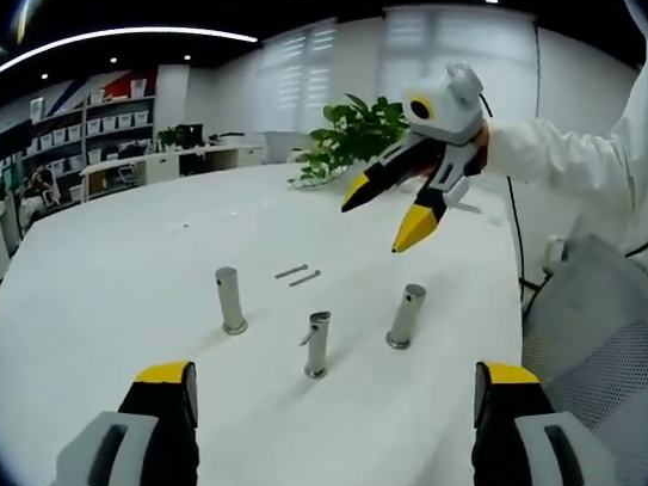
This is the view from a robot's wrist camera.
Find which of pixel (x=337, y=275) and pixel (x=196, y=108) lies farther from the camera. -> pixel (x=196, y=108)
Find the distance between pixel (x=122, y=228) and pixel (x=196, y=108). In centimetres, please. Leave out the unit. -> 575.7
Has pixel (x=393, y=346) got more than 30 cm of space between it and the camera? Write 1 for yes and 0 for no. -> 0
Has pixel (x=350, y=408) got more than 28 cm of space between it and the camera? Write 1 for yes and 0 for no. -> 0
